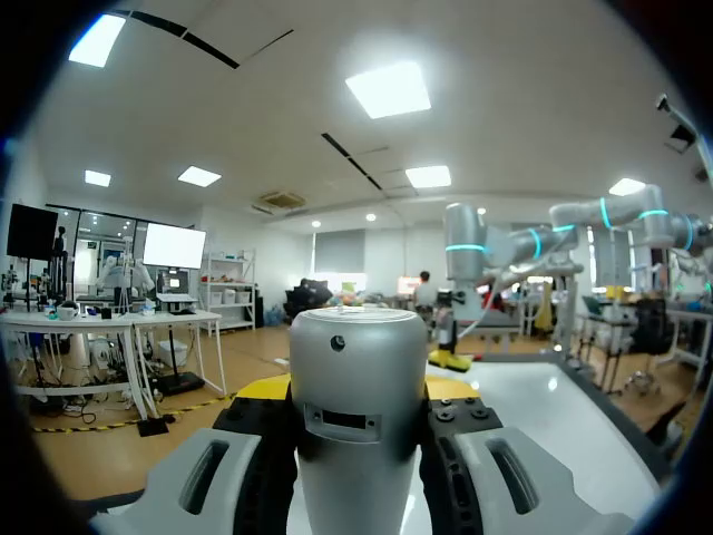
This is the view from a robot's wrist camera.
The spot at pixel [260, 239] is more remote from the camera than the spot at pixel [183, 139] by 334 centimetres.
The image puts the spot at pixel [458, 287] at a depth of 53 centimetres.
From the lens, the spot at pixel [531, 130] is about 168 centimetres away.
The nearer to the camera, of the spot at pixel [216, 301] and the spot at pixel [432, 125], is the spot at pixel [432, 125].
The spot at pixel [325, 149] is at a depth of 257 centimetres.
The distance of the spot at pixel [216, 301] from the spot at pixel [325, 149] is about 331 centimetres.
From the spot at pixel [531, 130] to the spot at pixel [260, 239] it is 554 centimetres.
